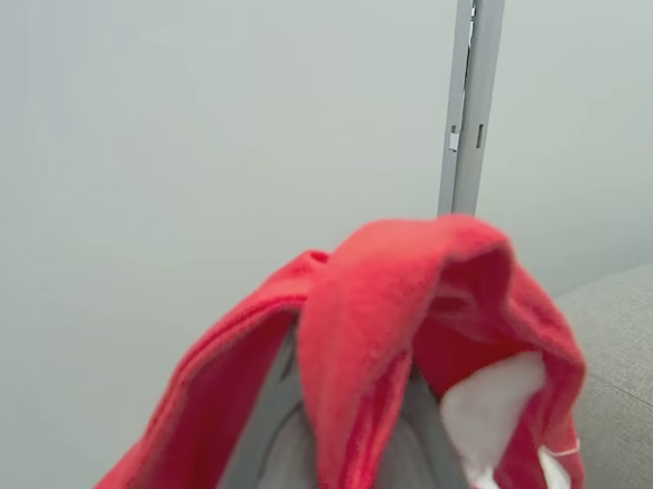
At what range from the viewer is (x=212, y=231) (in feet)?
2.047

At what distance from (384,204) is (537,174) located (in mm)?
305

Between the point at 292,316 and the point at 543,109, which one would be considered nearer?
the point at 292,316

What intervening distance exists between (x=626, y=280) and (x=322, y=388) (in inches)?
27.29

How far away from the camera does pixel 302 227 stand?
2.263 ft

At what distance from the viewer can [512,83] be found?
2.618 ft

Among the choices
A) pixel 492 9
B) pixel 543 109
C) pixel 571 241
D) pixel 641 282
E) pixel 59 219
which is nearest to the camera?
pixel 59 219

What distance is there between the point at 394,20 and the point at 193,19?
9.97 inches

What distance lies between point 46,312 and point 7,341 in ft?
0.153

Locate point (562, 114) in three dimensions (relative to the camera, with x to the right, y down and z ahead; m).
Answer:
(0.380, -0.209, 0.876)

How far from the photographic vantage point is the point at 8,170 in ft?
1.619

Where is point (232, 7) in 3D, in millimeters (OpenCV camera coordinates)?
(-93, -238, 553)

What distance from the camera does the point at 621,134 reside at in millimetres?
972

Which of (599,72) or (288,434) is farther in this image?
(599,72)

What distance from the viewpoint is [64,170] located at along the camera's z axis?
52.0cm

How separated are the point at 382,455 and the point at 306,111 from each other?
60.0 cm

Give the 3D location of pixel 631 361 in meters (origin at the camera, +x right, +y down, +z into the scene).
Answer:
(0.288, 0.110, 0.503)

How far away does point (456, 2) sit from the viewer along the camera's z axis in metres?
0.708

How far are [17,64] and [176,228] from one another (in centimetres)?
21.6

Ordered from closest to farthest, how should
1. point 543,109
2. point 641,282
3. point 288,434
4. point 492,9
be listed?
1. point 288,434
2. point 641,282
3. point 492,9
4. point 543,109

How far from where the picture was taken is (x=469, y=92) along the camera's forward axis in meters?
0.774

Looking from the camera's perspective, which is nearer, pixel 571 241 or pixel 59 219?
pixel 59 219

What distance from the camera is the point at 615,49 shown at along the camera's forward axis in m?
0.887
